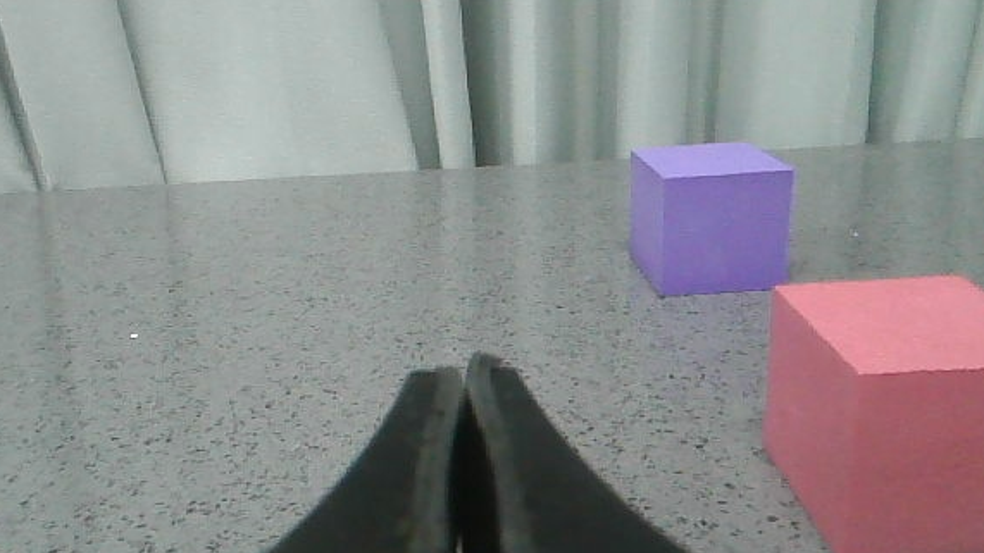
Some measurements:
Q1. Wider than 19 cm? I mean the purple cube seen at (712, 216).
A1. no

Q2. Say the depth of the purple cube seen at (712, 216). (Unit: cm) Reply in plain English.
A2. Looks like 39.4 cm.

Q3. Estimate, in the real 3D scene, the distance from the pink-red cube seen at (898, 412) to the purple cube seen at (712, 216). (Unit: cm) Reply in plain English.
A3. That's roughly 18.5 cm.

